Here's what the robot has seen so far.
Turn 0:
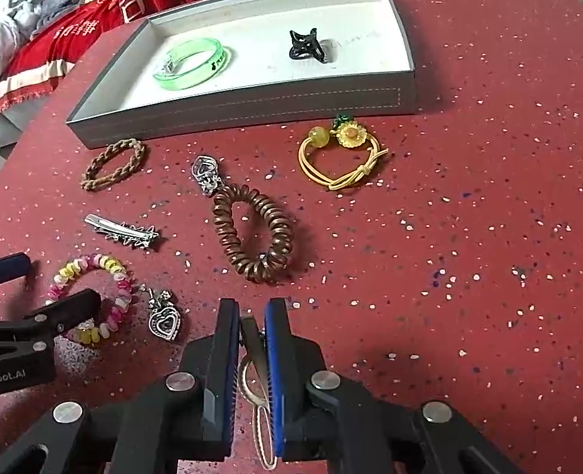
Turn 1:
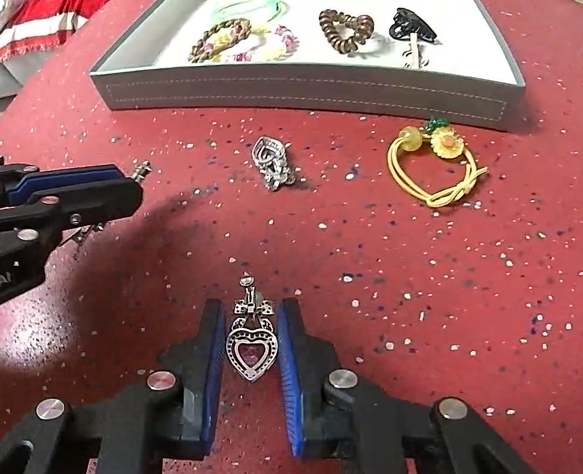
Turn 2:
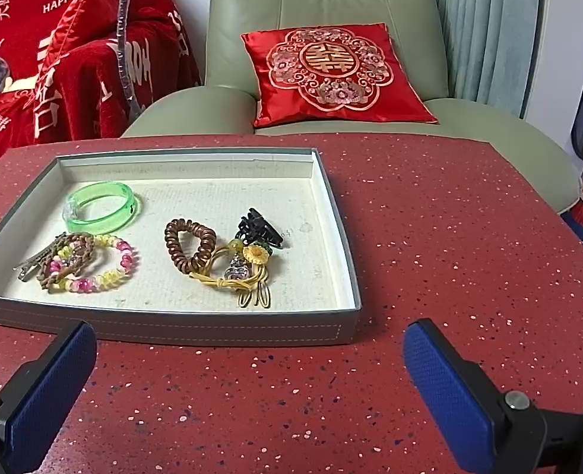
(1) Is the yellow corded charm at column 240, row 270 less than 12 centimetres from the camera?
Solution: no
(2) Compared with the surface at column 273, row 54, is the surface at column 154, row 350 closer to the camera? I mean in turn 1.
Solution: yes
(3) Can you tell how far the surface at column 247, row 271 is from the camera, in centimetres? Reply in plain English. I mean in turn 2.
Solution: Measured from the camera, the surface at column 247, row 271 is 26.7 centimetres away.
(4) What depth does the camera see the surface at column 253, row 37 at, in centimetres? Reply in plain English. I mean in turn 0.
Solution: The range from the camera to the surface at column 253, row 37 is 33.9 centimetres.
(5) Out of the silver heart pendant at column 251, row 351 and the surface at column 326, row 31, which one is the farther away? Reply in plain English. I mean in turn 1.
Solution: Comparing how far the silver heart pendant at column 251, row 351 and the surface at column 326, row 31 are from the camera, the farther is the surface at column 326, row 31.
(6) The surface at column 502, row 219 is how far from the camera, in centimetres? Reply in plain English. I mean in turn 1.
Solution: Measured from the camera, the surface at column 502, row 219 is 16.8 centimetres away.
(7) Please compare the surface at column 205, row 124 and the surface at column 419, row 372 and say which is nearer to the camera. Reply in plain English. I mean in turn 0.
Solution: Comparing the surface at column 205, row 124 and the surface at column 419, row 372, the smaller distance from the camera belongs to the surface at column 419, row 372.
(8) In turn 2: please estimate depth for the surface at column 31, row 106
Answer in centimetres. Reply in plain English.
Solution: Seen from the camera, the surface at column 31, row 106 lies at a depth of 78.8 centimetres.
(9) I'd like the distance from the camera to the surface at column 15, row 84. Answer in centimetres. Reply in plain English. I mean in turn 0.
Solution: Along the camera's viewing axis, the surface at column 15, row 84 is 92.6 centimetres out.
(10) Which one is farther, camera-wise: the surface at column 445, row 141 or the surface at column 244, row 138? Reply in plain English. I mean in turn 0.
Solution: Checking the surface at column 445, row 141 against the surface at column 244, row 138, the farther from the camera turns out to be the surface at column 244, row 138.
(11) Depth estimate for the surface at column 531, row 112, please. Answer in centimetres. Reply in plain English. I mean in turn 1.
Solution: The distance between the camera and the surface at column 531, row 112 comes out to 20.8 centimetres.
